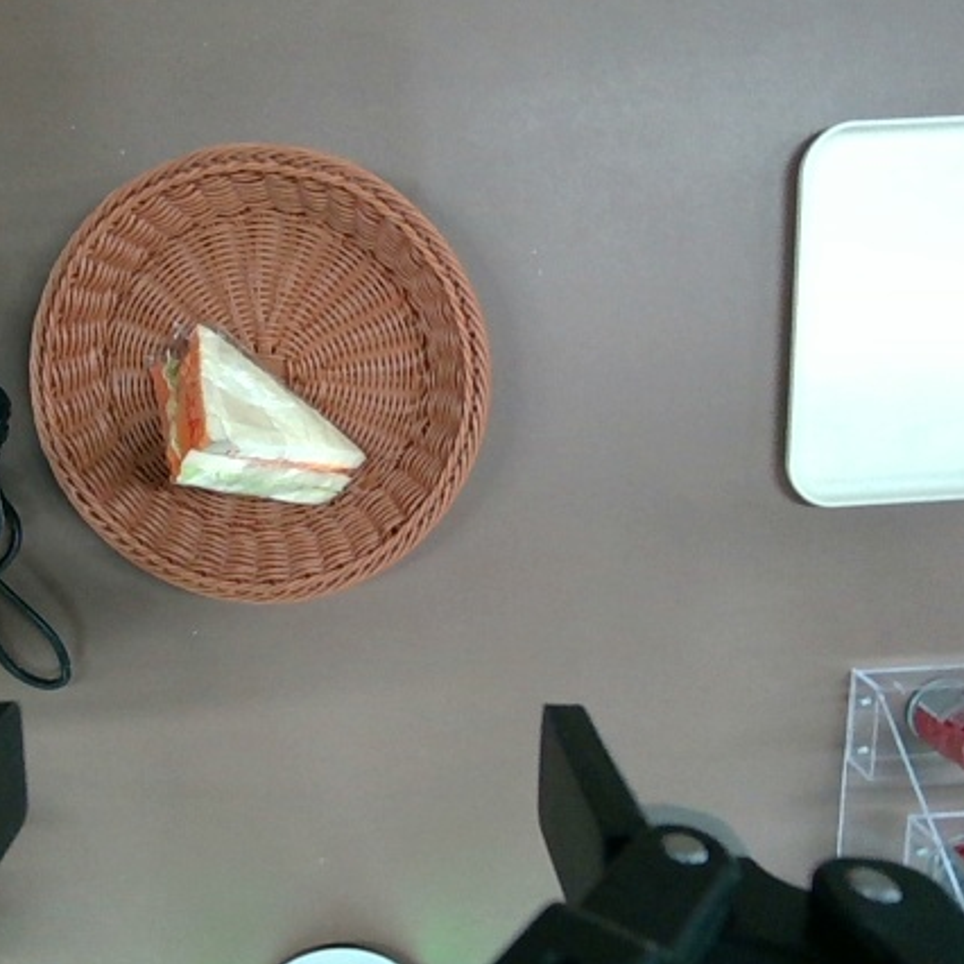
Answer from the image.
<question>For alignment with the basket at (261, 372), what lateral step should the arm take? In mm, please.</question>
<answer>About 45 mm left.</answer>
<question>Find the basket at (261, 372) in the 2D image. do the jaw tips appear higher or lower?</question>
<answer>The jaw tips are lower in the 2D image.</answer>
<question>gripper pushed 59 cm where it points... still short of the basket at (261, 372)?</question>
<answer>nope</answer>
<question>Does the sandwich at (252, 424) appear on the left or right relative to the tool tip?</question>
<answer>Going by the photo, left.</answer>
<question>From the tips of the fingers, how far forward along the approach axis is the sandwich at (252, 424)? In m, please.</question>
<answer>0.36 m forward.</answer>
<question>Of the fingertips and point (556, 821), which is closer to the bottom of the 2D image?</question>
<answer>Point (556, 821) is nearer the bottom of the 2D image than the fingertips.</answer>
